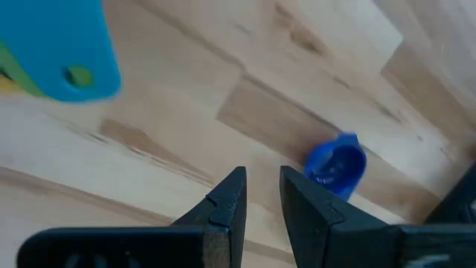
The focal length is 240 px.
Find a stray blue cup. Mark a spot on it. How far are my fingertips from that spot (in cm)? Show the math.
Where the fingertips would meet: at (267, 176), depth ≈ 10.9 cm
Stray blue cup: at (336, 165), depth ≈ 21.4 cm
Forward = object depth − fingertip depth = 21.4 − 10.9 = 10.5 cm
Right of the fingertips ≈ 7.2 cm
Down from the fingertips ≈ 0.8 cm
Distance = √(forward² + right² + down²) = √(10.5² + 7.2² + 0.8²) = 12.8 cm
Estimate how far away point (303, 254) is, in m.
0.077
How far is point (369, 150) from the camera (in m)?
0.234
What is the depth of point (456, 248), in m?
0.036
